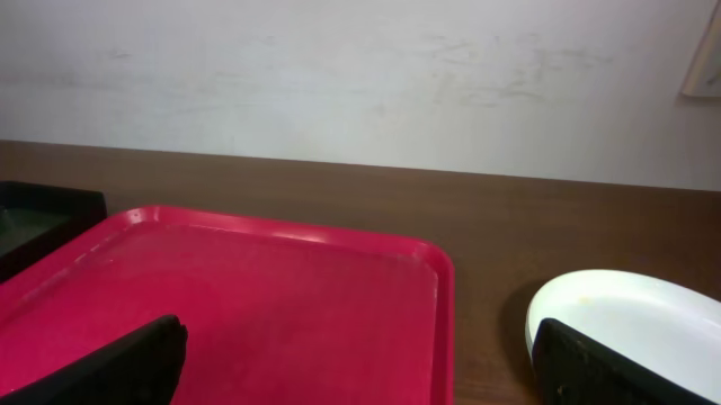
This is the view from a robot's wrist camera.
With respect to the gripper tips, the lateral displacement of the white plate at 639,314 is 24.9 centimeters to the right.
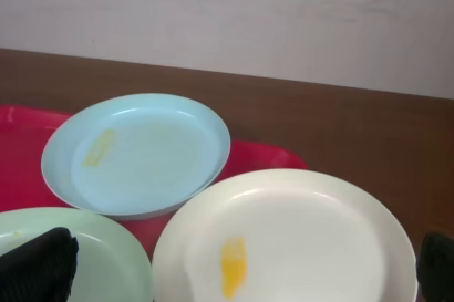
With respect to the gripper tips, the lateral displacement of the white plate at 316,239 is 5.6 centimeters to the right.
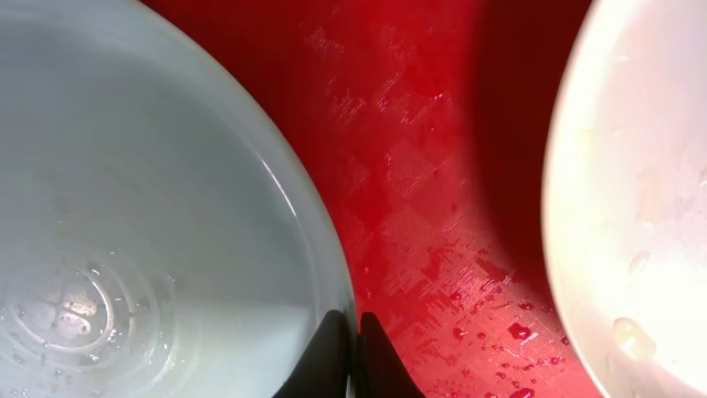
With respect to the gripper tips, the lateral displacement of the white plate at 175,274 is 5.5 centimeters to the left.
